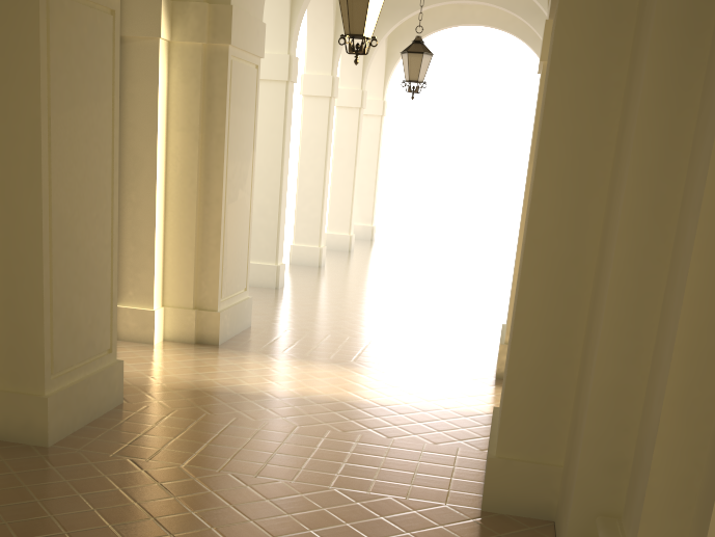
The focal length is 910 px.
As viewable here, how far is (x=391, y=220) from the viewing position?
37461 mm

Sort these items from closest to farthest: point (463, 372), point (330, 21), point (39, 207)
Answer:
point (39, 207) → point (463, 372) → point (330, 21)

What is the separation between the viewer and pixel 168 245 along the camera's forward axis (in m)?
11.5

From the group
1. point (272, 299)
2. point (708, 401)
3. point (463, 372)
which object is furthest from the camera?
point (272, 299)

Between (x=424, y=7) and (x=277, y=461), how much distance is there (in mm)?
18095

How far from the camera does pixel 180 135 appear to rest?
37.1 feet

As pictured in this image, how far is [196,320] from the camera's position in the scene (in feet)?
37.9

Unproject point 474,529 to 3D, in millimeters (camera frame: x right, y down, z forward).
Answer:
(834, 1821, 6249)

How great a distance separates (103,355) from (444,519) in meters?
3.67

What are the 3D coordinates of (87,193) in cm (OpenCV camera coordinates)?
(-226, -62, 774)

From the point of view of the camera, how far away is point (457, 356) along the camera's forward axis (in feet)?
39.7

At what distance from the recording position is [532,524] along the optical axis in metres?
6.44

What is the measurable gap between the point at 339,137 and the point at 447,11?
5.65 m

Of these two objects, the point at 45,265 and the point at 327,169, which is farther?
the point at 327,169

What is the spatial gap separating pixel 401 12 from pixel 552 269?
18210 millimetres

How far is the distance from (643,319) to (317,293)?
37.8 feet

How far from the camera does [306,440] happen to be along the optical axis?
793 cm

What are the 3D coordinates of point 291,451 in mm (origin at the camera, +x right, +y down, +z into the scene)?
(-562, 1543, 7602)

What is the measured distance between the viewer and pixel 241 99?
467 inches

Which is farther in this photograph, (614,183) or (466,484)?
(466,484)

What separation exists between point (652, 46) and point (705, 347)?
5.52 ft

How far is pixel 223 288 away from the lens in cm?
1175
